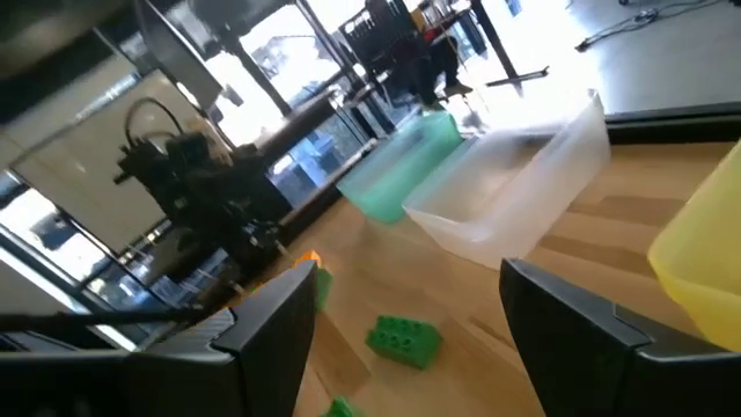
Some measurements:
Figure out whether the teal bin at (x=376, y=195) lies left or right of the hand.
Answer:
Left
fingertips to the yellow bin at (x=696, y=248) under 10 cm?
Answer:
Nope
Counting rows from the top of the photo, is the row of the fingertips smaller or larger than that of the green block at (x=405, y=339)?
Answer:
Smaller
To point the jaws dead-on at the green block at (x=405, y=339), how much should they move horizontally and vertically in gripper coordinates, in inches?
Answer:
0.5 in right, 6.0 in down
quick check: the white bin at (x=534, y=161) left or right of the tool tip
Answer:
Right
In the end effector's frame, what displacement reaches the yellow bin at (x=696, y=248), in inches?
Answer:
6.0 in right, 1.2 in down, 3.0 in forward
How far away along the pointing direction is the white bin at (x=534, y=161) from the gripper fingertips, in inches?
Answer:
8.1 in
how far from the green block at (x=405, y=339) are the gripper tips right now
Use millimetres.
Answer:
217 mm
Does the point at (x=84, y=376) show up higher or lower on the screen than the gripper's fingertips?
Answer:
Lower
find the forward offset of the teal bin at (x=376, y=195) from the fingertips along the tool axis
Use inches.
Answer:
15.5 in
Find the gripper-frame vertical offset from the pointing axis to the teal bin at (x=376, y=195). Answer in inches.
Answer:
4.2 in down
